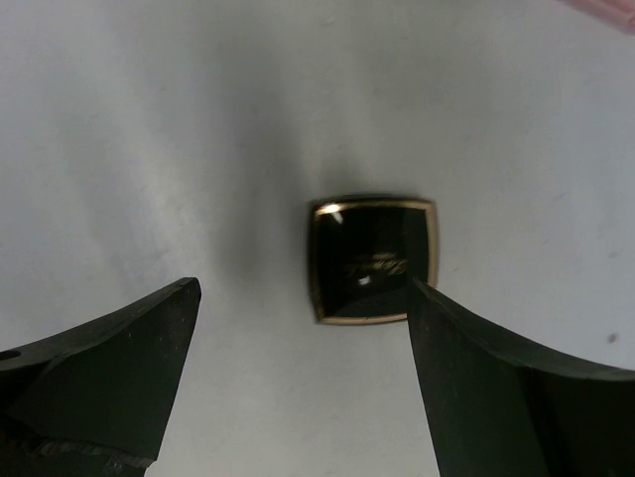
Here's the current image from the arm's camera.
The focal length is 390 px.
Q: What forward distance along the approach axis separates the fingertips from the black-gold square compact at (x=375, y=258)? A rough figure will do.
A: 0.04m
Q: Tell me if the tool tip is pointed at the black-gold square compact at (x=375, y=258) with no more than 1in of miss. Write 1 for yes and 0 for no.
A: 0
